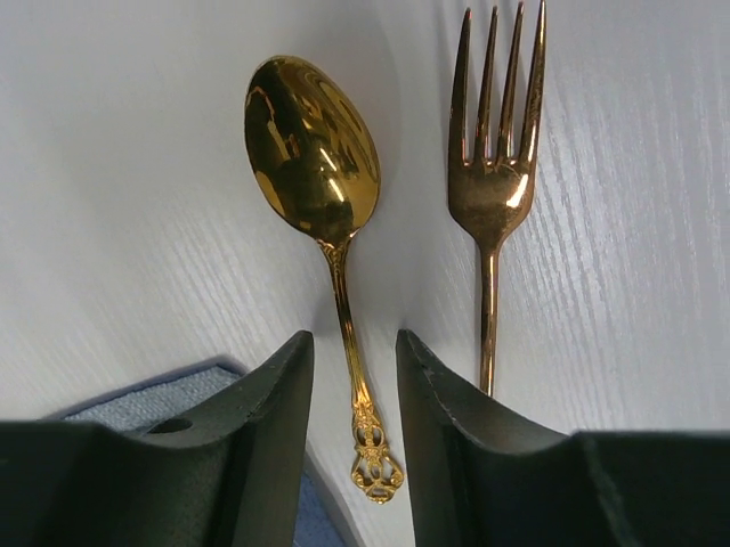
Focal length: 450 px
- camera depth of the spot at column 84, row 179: 14 centimetres
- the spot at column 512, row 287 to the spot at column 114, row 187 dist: 13 centimetres
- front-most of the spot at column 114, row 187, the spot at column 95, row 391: the spot at column 114, row 187
